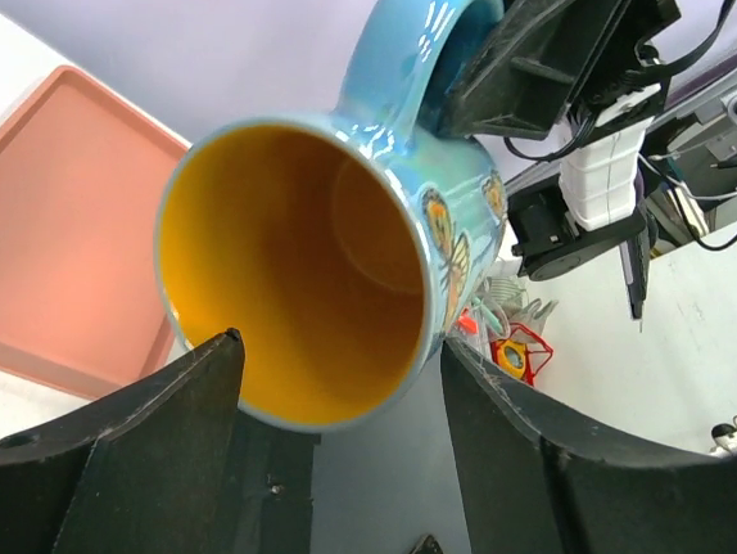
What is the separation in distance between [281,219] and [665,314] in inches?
97.61

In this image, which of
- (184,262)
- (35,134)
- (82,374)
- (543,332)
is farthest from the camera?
(543,332)

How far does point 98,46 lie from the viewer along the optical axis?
662mm

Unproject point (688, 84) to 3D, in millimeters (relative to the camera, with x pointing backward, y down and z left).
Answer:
(-693, -261, -434)

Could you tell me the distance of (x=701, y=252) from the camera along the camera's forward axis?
2250 millimetres

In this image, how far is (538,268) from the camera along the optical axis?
0.54 meters

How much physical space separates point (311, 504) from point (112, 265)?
13.44 inches

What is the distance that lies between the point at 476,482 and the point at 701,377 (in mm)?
2378

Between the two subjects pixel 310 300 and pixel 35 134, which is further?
pixel 35 134

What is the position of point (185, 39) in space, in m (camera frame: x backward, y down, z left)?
(-0.658, -0.312, 0.240)

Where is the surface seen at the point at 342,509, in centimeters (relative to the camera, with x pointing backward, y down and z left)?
(-59.4, 27.7, 3.1)

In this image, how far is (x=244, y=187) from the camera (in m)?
0.15

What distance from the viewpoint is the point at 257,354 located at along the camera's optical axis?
0.16 metres

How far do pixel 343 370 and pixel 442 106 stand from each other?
8.5 centimetres

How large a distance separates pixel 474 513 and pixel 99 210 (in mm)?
543

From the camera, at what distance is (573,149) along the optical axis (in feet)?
1.26

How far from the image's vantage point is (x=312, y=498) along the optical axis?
573 millimetres

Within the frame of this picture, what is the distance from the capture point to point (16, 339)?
1.347ft

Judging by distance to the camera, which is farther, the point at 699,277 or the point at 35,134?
the point at 699,277

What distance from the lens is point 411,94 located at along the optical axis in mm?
119

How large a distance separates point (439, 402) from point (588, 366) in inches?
71.75

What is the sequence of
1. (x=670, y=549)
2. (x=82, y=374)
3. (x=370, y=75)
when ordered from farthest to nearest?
(x=82, y=374) > (x=370, y=75) > (x=670, y=549)

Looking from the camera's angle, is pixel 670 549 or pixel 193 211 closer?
pixel 670 549
